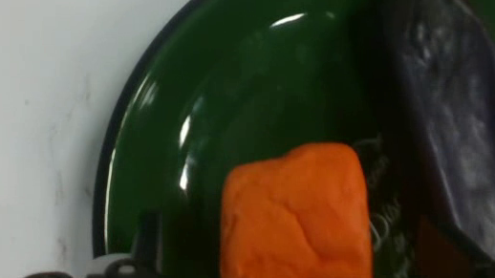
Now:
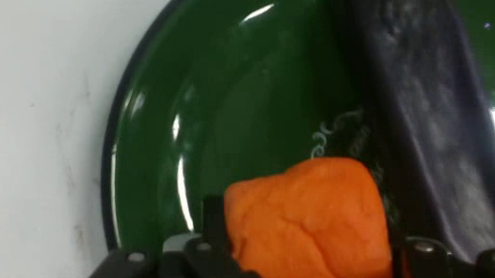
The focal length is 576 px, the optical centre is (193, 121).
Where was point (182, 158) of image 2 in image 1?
[184, 174]
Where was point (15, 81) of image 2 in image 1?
[11, 76]
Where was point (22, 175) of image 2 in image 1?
[8, 177]
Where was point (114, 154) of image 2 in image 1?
[111, 160]
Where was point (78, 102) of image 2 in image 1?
[77, 104]
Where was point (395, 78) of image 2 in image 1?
[424, 104]
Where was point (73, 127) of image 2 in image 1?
[68, 130]
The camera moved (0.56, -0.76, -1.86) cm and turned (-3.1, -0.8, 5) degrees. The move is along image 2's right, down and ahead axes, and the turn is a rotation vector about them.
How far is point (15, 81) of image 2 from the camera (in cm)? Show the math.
Match in image 1: (11, 76)
Lens distortion: small
With the camera's turn undone = (11, 76) rotated by (3.1, 0.8, -5) degrees = (14, 61)
Parallax in y = 61 - 81 = -20 px
Pixels from centre = 61 - 121 = -60 px
Depth = (focal length * move down - pixels from centre * move ahead) / parallax = (576 * (-0.76) - (-60) * (-1.86)) / (-20) = (-437.76 - 111.6) / (-20) = -549.36 / (-20) = 27.5 cm
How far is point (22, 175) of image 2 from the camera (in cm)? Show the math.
Match in image 1: (8, 177)
Lens distortion: small
With the camera's turn undone = (8, 177) rotated by (3.1, 0.8, -5) degrees = (22, 161)
Parallax in y = 161 - 175 = -14 px
Pixels from centre = 161 - 121 = 40 px
Depth = (focal length * move down - pixels from centre * move ahead) / parallax = (576 * (-0.76) - 40 * (-1.86)) / (-14) = (-437.76 - (-74.4)) / (-14) = -363.36 / (-14) = 26.0 cm
